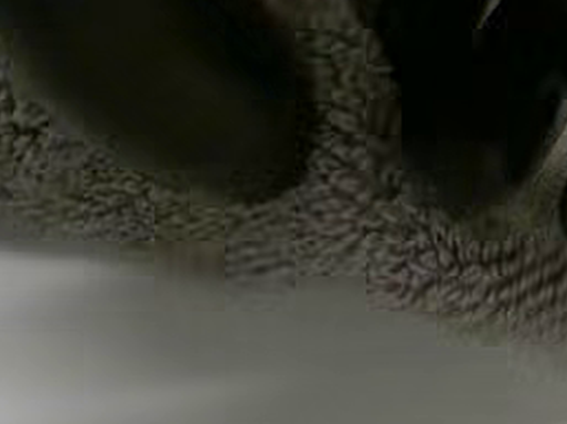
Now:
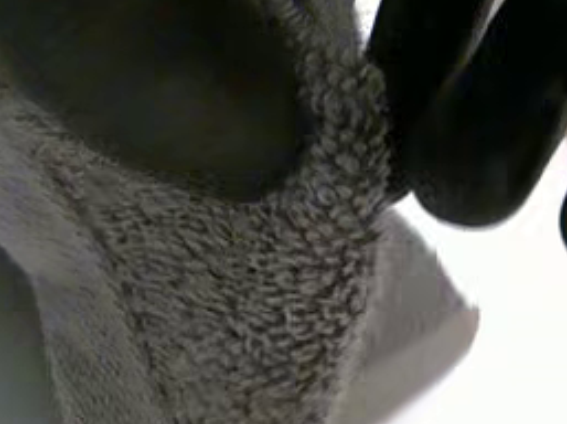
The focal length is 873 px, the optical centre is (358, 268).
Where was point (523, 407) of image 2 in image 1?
out of view
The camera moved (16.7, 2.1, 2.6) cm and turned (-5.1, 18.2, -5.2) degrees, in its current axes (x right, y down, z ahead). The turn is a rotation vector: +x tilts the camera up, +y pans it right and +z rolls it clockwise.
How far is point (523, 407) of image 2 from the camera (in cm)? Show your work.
Match in image 1: out of view, so can't triangulate
Estimated depth ~ 35.9 cm
